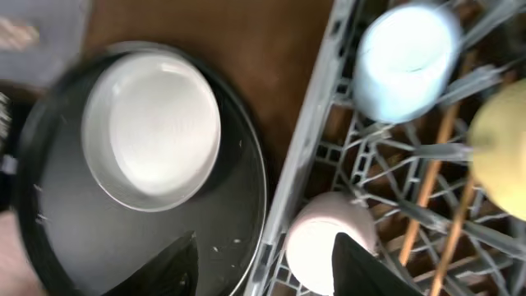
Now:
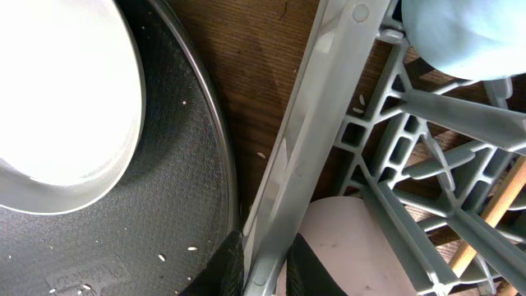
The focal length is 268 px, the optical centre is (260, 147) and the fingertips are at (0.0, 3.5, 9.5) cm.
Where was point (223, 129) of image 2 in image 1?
[263, 161]
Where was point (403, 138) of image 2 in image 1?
[363, 157]
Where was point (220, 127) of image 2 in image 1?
[262, 160]
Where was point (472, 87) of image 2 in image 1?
[395, 129]
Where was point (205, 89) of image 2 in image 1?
[253, 136]
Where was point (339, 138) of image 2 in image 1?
[326, 158]
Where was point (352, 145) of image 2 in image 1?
[335, 161]
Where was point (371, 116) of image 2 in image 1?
[343, 144]
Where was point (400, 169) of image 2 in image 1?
[364, 175]
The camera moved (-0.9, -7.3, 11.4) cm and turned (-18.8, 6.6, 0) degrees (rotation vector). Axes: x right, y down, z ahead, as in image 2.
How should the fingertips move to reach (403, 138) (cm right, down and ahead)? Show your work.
Same point in image 1: (363, 157)
Lens distortion: small
With the camera's turn undone = (363, 157) rotated by (18.8, -6.6, 0) degrees = (332, 68)
Parallax in x = 332 - 403 = -71 px
Pixels from centre = 332 - 260 = 72 px
Depth = (focal length * move right - pixels from centre * move ahead) / parallax = (268 * (-0.9) - 72 * 11.4) / (-71) = (-241.2 - 820.8) / (-71) = -1062 / (-71) = 15.0 cm
Right of the camera = (x - centre x) * depth / focal length = (403 - 260) * 15.0 / 268 = 8.0 cm
Down from the camera = (y - centre y) * depth / focal length = (138 - 147) * 15.0 / 268 = -0.5 cm
Offset = (right, down, depth) - fingertips = (8.0, -0.5, 15.0) - (0.0, 3.5, 9.5) = (8.0, -4.0, 5.5) cm
Between the fingers? no
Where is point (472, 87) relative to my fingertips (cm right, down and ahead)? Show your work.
Same point in image 1: (395, 129)
Lens distortion: small
With the camera's turn undone = (395, 129) rotated by (18.8, -6.6, 0) degrees = (367, 39)
Parallax in x = 367 - 472 = -105 px
Pixels from centre = 367 - 260 = 107 px
Depth = (focal length * move right - pixels from centre * move ahead) / parallax = (268 * (-0.9) - 107 * 11.4) / (-105) = (-241.2 - 1219.8) / (-105) = -1461 / (-105) = 13.9 cm
Right of the camera = (x - centre x) * depth / focal length = (472 - 260) * 13.9 / 268 = 11.0 cm
Down from the camera = (y - centre y) * depth / focal length = (87 - 147) * 13.9 / 268 = -3.1 cm
Offset = (right, down, depth) - fingertips = (11.0, -3.1, 13.9) - (0.0, 3.5, 9.5) = (11.0, -6.6, 4.4) cm
Between the fingers? no
